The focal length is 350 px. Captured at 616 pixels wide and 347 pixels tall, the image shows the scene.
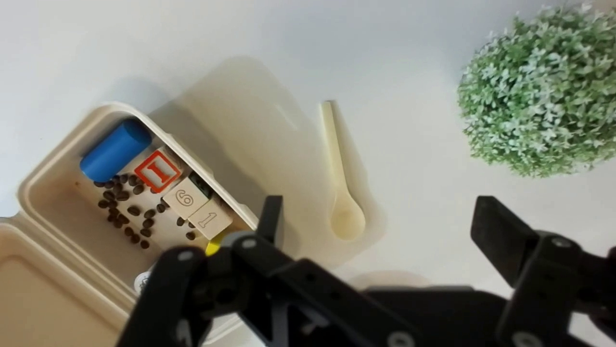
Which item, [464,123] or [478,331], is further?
[464,123]

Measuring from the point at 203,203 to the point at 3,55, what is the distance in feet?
0.705

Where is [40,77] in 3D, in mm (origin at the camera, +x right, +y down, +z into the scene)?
(-242, -87, 317)

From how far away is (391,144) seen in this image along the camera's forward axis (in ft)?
1.144

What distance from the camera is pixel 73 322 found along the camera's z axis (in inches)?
14.15

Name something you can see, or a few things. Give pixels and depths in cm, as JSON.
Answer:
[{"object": "cream plastic spoon", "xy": [340, 178], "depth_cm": 36.1}]

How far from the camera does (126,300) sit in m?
0.359

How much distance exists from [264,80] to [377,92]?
105mm

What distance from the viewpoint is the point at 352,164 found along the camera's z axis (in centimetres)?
35.6

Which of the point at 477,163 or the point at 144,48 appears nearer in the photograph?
the point at 144,48

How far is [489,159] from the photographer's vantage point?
0.875ft

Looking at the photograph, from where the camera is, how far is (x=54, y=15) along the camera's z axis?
0.299m

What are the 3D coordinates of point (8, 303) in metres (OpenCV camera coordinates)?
(-0.294, 0.125, 0.345)

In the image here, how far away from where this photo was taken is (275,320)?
0.098 meters

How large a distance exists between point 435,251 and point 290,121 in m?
0.219

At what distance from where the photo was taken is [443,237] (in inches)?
15.40

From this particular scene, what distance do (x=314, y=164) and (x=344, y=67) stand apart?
0.097 meters
